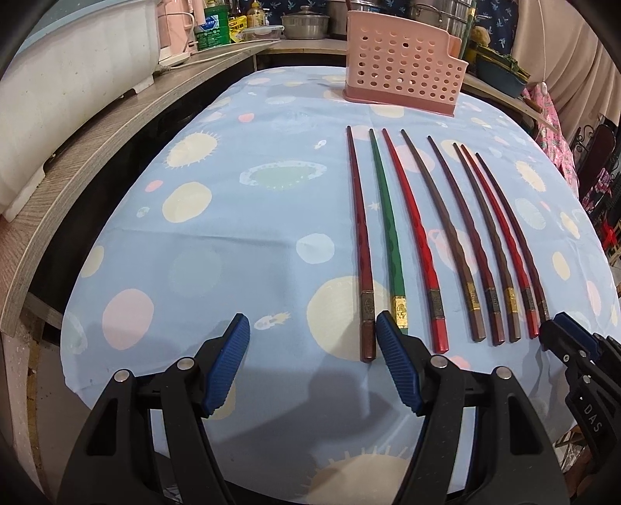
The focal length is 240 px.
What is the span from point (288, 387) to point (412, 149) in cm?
24.2

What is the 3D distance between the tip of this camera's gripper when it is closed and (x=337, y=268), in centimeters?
3.4

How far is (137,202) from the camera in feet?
0.605

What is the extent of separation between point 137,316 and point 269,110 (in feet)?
0.926

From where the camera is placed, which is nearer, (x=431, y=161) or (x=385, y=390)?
(x=385, y=390)

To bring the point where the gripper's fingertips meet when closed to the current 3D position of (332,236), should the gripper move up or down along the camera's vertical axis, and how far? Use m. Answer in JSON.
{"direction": "up", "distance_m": 0.045}

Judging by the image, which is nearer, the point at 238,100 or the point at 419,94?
the point at 419,94

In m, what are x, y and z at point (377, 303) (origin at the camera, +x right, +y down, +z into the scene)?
(0.039, 0.030, 0.133)

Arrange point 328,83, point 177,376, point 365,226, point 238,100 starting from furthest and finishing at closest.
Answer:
1. point 328,83
2. point 238,100
3. point 365,226
4. point 177,376

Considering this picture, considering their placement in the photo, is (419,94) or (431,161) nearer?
(431,161)

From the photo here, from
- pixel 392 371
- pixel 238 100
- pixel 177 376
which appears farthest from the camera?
pixel 238 100

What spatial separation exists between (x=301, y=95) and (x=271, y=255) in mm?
288

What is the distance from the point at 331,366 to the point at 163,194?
0.200 metres

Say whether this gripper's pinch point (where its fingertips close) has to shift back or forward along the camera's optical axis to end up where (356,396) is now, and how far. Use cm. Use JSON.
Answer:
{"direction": "back", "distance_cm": 2.6}

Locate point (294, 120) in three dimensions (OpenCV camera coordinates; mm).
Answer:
(-21, -157, 255)

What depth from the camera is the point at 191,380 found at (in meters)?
0.066

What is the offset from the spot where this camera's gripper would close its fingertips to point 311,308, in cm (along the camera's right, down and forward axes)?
(0.1, -0.3, 0.2)

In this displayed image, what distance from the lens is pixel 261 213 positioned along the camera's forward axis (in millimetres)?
172

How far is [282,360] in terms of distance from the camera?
4.55 inches

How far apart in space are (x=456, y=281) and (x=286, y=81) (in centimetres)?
42.7

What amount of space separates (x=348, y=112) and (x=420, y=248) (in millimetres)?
216

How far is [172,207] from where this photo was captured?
178 mm

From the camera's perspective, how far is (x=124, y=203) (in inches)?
7.28

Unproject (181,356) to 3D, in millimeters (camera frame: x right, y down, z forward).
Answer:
(-75, 60, 113)

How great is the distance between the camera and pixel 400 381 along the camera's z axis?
0.078m

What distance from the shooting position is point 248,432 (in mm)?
92

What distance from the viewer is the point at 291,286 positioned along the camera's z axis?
140 millimetres
